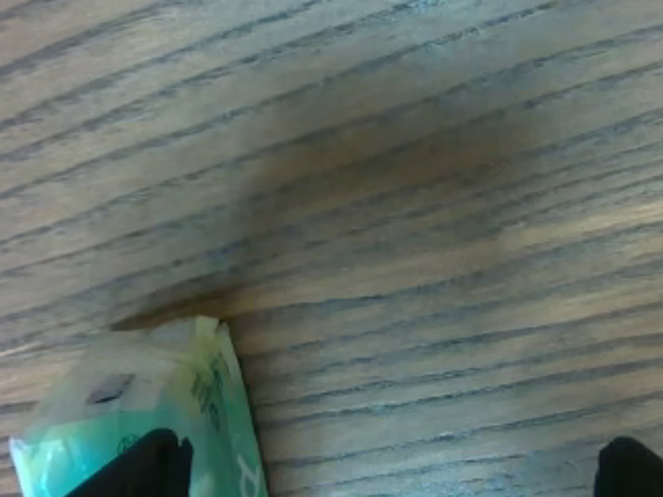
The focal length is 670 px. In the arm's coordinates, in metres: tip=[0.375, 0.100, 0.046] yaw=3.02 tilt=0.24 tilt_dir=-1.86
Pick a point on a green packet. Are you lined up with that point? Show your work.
Green packet: pixel (152, 381)
Spot straight below the gripper: (402, 339)
Offset right in the picture ≈ -0.044 m
Offset up in the picture ≈ 0.004 m
Picture right, in the arm's axes = (cos(yaw), sin(yaw)) = (cos(3.02), sin(3.02)) = (-0.993, 0.121)
Picture up, in the arm's axes = (-sin(yaw), cos(yaw)) = (-0.121, -0.993)
Move = offset right × picture right + offset up × picture up = -0.044 × (-0.993, 0.121) + 0.004 × (-0.121, -0.993) = (0.043, -0.009) m
Goal = tip + move = (0.375, 0.100) + (0.043, -0.009) = (0.418, 0.091) m
Distance to move = √(0.043² + (-0.009)²) = 0.044 m
Lined up (within 0.02 m)? 0.044 ≥ 0.02, so no
